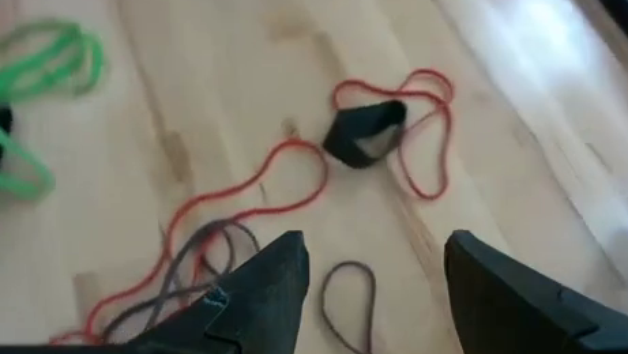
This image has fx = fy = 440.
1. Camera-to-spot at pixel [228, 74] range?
10.8 inches or so.
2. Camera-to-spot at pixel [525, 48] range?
12.2 inches or so.
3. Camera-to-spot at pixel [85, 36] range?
10.9 inches or so.
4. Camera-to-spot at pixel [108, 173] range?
9.5 inches or so.
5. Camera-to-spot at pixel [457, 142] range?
10.6 inches or so.
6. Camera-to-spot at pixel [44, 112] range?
9.9 inches or so.
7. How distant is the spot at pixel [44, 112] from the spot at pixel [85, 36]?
About 2.2 inches apart.
